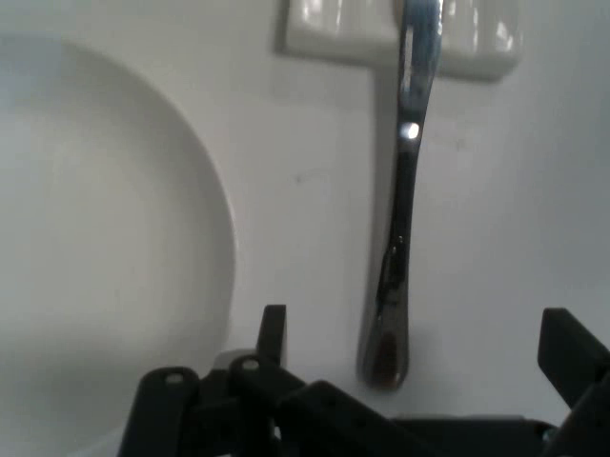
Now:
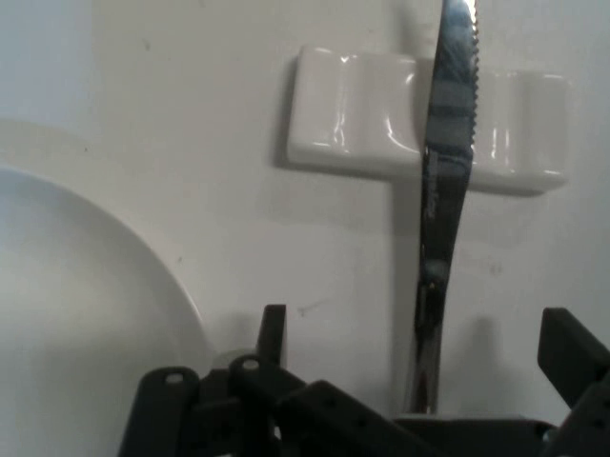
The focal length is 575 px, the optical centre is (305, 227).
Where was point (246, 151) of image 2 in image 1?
[250, 40]
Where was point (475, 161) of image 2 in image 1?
[443, 42]
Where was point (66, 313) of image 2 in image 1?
[99, 172]
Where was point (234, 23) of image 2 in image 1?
out of view
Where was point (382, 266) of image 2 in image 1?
[366, 139]
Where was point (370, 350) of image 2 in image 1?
[355, 209]
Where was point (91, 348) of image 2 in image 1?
[121, 202]
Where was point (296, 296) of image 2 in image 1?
[293, 164]
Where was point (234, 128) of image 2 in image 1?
[240, 19]
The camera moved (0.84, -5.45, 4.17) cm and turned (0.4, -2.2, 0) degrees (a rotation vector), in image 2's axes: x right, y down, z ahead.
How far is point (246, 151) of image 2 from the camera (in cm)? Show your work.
In image 1: (250, 40)
Lens distortion: small
Corrected for the turn = (250, 40) rotated by (-0.4, 2.2, 0) degrees = (272, 45)
Parallax in y = 45 − 151 = -106 px
Pixels from centre = 45 − 227 = -182 px
Depth = (focal length × move down − pixels from centre × move ahead) ÷ parallax = (575 × (-5.45) − (-182) × 4.17) ÷ (-106) = (-3133.75 − (-758.94)) ÷ (-106) = -2374.81 ÷ (-106) = 22.4 cm
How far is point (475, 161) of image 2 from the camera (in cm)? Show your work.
In image 1: (443, 42)
Lens distortion: small
Corrected for the turn = (443, 42) rotated by (-0.4, 2.2, 0) degrees = (466, 45)
Parallax in y = 45 − 161 = -116 px
Pixels from centre = 45 − 227 = -182 px
Depth = (focal length × move down − pixels from centre × move ahead) ÷ parallax = (575 × (-5.45) − (-182) × 4.17) ÷ (-116) = (-3133.75 − (-758.94)) ÷ (-116) = -2374.81 ÷ (-116) = 20.5 cm
